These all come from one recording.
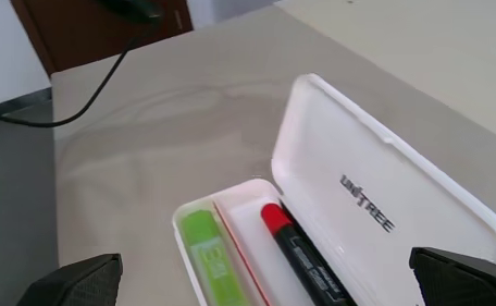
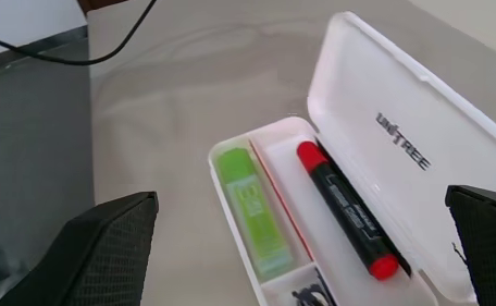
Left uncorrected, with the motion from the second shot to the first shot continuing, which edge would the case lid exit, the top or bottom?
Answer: bottom
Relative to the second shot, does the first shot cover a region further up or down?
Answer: up
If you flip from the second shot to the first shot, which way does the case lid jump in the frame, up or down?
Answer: down
